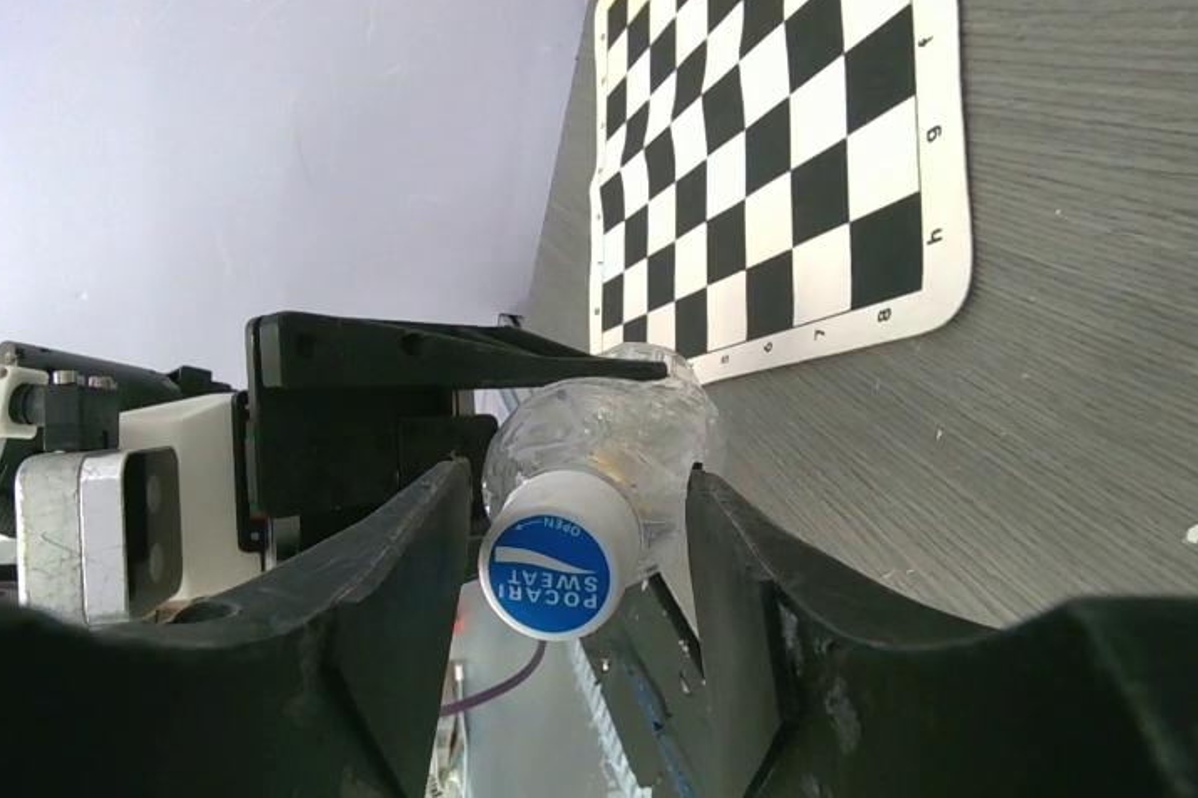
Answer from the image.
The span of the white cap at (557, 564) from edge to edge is 0.028 m.
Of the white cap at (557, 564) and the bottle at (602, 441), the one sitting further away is the bottle.
